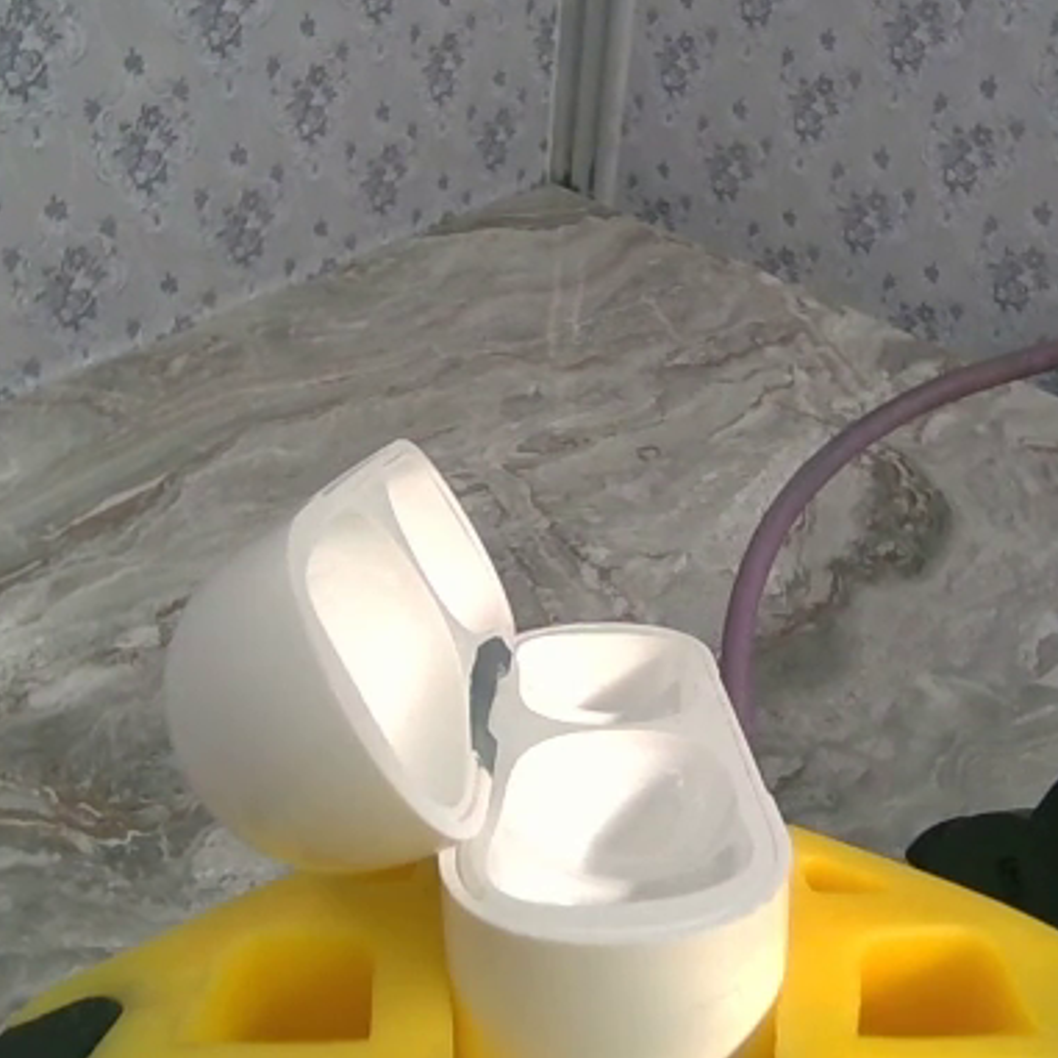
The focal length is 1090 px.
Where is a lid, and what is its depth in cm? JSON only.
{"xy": [340, 659], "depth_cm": 5.8}
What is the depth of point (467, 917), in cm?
6.0
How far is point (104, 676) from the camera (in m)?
0.431
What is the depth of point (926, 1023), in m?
0.070
